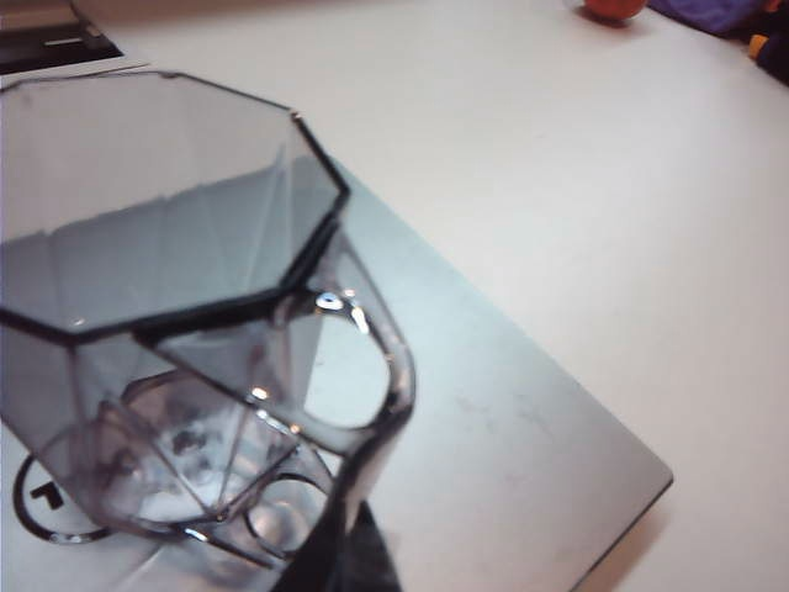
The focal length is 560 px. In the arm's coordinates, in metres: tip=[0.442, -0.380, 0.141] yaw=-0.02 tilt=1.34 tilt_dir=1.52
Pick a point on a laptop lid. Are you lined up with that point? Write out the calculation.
Laptop lid: pixel (519, 456)
Where the gripper would land if lowered vertically: below the image
Error right in the image ≈ 0.061 m
Error up in the image ≈ 0.064 m
Image right, in the arm's axes = (cos(yaw), sin(yaw)) = (cos(-0.02), sin(-0.02)) = (1.000, -0.020)
Image up, in the arm's axes = (-sin(yaw), cos(yaw)) = (0.020, 1.000)
Move = error right × image right + error up × image up = 0.061 × (1.000, -0.020) + 0.064 × (0.020, 1.000) = (0.062, 0.063) m
Goal = tip + move = (0.442, -0.380) + (0.062, 0.063) = (0.504, -0.317) m
Length of the move = √(0.062² + 0.063²) = 0.088 m
Lined up (within 0.02 m)? 0.088 ≥ 0.02, so no
